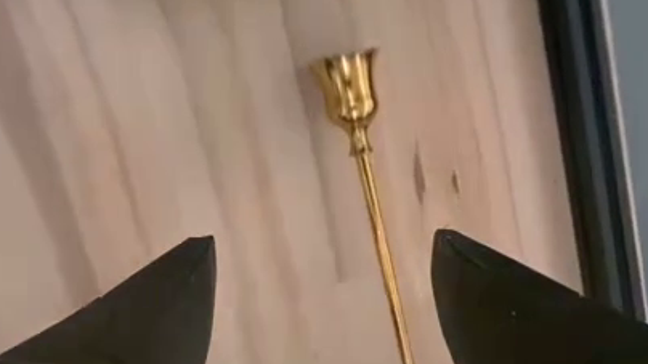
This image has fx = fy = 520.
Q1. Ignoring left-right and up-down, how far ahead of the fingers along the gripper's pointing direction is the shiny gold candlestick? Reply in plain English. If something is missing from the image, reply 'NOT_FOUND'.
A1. 14.2 centimeters from the fingertips.

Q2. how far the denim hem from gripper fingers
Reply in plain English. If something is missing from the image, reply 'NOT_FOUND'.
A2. NOT_FOUND

